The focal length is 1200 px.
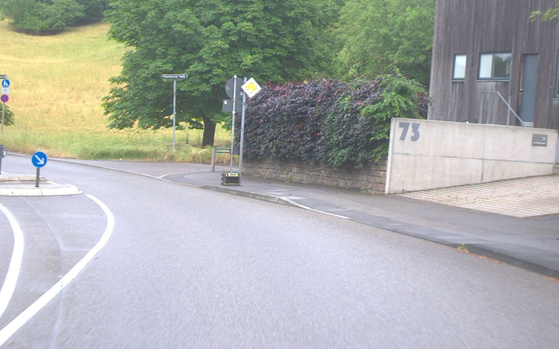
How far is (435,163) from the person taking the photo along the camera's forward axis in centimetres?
2897

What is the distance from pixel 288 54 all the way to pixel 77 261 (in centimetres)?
4069

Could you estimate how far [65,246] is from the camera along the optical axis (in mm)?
17556

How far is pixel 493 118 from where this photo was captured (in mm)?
36295

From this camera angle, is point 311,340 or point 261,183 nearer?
point 311,340

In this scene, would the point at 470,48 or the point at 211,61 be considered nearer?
the point at 470,48

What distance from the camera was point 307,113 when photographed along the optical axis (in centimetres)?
3352

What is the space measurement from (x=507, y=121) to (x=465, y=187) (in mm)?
6849

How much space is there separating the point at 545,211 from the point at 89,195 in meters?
11.9

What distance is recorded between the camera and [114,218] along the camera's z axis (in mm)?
23086

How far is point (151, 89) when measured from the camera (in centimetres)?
5608

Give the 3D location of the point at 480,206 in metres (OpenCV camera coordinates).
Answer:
(4.32, 0.68, 25.86)

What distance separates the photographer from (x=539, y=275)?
14.4 meters

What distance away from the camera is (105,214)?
24.0 meters

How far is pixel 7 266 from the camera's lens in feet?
47.9

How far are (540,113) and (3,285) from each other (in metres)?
23.9

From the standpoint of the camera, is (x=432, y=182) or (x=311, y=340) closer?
(x=311, y=340)

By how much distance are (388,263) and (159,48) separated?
40.7m

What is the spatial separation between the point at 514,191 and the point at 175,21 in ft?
96.9

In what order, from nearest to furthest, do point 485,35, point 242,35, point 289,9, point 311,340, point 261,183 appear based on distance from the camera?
1. point 311,340
2. point 261,183
3. point 485,35
4. point 242,35
5. point 289,9

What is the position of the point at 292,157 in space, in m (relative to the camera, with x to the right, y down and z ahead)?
(0.38, -0.51, 35.36)

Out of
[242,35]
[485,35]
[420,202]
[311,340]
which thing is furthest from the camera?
[242,35]

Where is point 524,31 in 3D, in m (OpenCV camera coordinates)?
(7.11, -4.14, 34.86)
